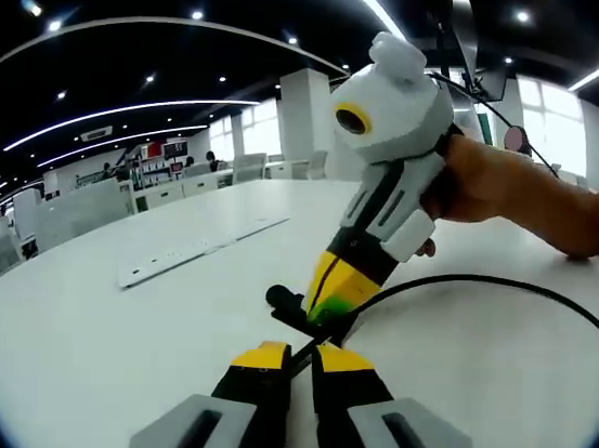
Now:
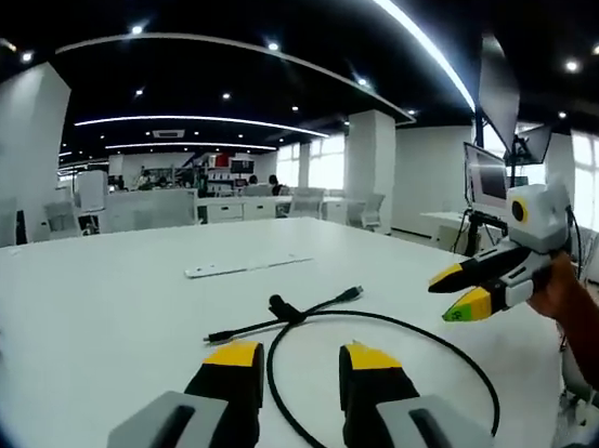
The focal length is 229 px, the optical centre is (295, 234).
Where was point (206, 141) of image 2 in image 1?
[135, 133]
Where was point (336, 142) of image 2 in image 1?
[268, 108]
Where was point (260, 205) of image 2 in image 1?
[200, 182]
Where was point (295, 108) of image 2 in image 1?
[222, 79]
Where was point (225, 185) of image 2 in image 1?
[162, 174]
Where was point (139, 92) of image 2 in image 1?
[61, 95]
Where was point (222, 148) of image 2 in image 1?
[153, 137]
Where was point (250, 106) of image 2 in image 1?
[176, 85]
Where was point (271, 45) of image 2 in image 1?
[195, 15]
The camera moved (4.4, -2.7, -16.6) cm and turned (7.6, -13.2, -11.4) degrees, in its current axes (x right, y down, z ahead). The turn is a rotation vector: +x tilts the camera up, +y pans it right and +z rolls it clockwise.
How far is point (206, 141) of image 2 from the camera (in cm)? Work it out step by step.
Match in image 1: (135, 133)
Lens distortion: too large to triangulate
Depth by eye ≈ 576.2 cm
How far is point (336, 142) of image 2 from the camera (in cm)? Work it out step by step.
Match in image 1: (268, 108)
Lens distortion: too large to triangulate
Depth by eye ≈ 570.0 cm
